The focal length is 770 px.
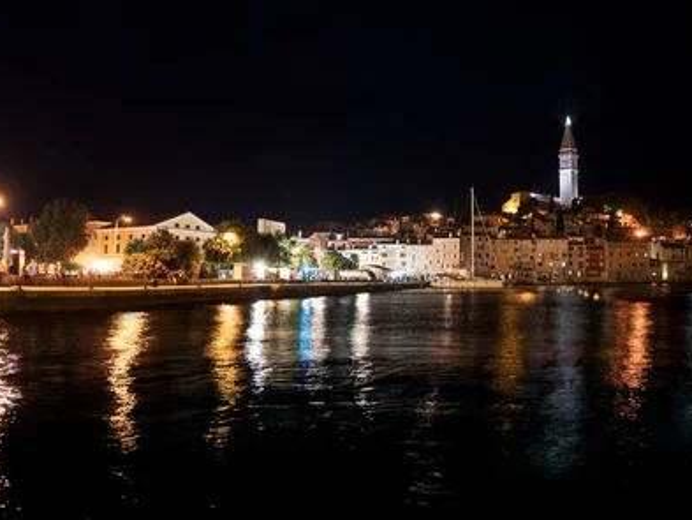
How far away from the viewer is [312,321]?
40271 millimetres

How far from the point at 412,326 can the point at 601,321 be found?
12759 mm

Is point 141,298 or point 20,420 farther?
point 141,298

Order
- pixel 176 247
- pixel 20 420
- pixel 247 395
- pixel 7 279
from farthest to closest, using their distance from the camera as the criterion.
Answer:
pixel 176 247 → pixel 7 279 → pixel 247 395 → pixel 20 420

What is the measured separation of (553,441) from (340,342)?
52.8ft

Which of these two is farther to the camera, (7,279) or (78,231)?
(78,231)

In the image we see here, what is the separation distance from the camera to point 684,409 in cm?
1546

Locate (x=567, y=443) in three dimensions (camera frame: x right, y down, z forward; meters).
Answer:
(3.41, 2.83, 12.16)

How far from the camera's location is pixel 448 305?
63295 millimetres

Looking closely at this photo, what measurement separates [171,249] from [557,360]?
46.5 m

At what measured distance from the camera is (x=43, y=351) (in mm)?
22423

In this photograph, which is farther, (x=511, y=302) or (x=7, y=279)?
(x=511, y=302)

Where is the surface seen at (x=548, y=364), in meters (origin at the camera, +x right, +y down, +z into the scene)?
(5.77, 2.98, 22.52)

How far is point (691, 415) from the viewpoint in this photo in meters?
15.0

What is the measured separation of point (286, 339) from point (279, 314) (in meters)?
17.4

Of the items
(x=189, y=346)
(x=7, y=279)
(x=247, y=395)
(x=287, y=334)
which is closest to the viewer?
(x=247, y=395)

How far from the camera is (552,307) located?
204ft

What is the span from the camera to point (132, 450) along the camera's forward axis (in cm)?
1081

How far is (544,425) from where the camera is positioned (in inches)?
529

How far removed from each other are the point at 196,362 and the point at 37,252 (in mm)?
61089

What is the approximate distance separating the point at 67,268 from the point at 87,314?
39.7 meters

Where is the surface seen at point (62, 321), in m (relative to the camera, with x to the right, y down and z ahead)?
(-13.21, 2.88, 34.79)

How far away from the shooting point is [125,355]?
22.2m
